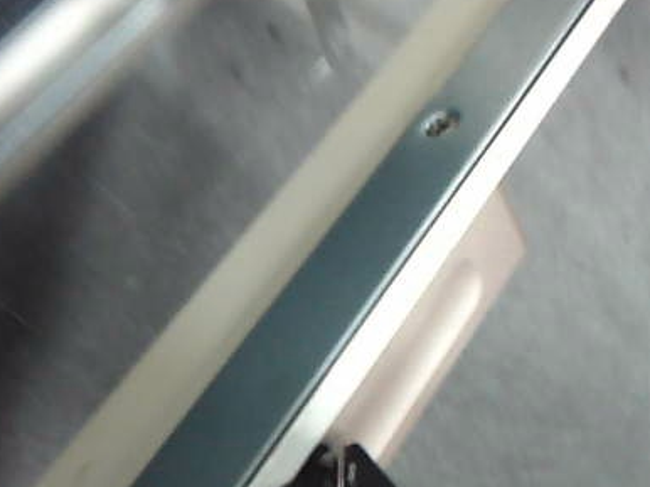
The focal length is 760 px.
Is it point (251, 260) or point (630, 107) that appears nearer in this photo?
point (251, 260)

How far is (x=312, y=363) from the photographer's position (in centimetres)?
11.1

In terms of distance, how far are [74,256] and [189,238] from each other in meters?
0.039

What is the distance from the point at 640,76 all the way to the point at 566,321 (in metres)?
0.123

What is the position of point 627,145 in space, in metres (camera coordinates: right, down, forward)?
(0.132, -0.043, 0.337)

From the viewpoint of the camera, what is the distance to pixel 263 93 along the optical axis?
28.3 cm

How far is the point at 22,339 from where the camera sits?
0.819ft

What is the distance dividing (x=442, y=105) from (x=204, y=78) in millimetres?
169

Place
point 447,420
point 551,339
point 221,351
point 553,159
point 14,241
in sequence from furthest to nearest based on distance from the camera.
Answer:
point 553,159 > point 551,339 > point 447,420 > point 14,241 > point 221,351

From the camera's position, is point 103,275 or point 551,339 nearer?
point 103,275

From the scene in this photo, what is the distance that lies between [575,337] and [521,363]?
2.7 cm

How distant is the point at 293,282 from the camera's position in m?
0.127

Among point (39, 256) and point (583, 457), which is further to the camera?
point (583, 457)

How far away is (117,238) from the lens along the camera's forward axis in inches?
10.52

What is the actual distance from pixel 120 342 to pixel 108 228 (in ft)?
0.136

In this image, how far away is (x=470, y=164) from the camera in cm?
12.2

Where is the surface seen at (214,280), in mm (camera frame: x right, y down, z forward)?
(-21, 7, 145)

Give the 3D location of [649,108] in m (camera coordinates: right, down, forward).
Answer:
(0.145, -0.060, 0.346)

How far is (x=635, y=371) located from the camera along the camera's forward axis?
0.308m

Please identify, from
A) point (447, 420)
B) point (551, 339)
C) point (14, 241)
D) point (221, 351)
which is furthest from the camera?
point (551, 339)

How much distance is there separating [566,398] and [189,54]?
19.5 cm

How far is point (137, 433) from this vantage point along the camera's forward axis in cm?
12.8

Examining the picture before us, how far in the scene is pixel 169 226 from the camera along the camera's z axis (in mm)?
271
